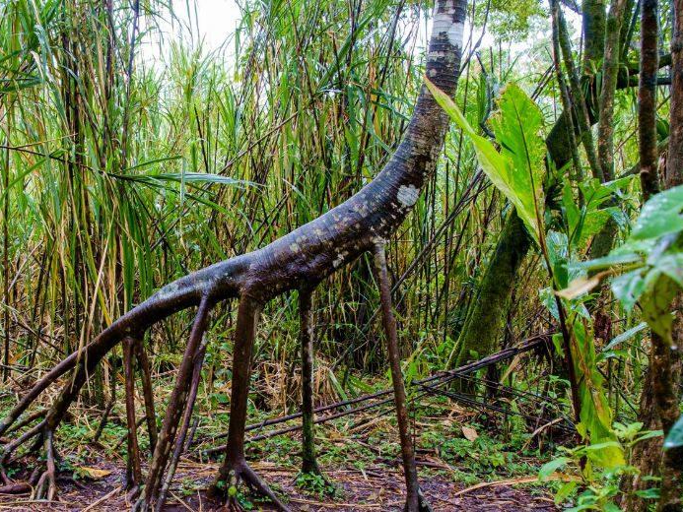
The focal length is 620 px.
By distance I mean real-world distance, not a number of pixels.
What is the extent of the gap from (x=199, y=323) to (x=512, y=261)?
162 cm

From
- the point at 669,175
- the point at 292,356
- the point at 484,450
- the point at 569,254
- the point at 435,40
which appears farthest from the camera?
the point at 292,356

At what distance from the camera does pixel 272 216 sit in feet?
10.4

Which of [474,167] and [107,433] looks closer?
[107,433]

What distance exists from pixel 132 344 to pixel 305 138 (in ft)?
4.61

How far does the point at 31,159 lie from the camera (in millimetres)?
2622

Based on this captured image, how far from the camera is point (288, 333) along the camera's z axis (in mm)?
3153

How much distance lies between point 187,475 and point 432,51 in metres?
1.71

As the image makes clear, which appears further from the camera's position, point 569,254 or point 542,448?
point 542,448

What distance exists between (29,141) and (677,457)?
2.45 metres

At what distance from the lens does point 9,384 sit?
10.1 ft

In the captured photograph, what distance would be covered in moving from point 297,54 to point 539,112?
1816mm

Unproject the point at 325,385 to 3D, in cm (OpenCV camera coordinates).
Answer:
(-8, 64, 306)

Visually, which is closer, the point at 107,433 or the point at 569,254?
the point at 569,254

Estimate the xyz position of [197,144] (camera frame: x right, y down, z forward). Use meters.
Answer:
(-0.83, -0.64, 3.54)

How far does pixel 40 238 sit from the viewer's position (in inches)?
137

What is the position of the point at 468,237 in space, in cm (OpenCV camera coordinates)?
(71, -10, 351)

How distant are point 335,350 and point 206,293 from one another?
1.54 metres

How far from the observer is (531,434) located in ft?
8.36

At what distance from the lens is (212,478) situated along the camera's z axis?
2168 mm

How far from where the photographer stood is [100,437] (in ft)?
8.43

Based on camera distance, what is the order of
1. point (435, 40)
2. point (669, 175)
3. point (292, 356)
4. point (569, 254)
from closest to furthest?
1. point (669, 175)
2. point (569, 254)
3. point (435, 40)
4. point (292, 356)

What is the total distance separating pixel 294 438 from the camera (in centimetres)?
270
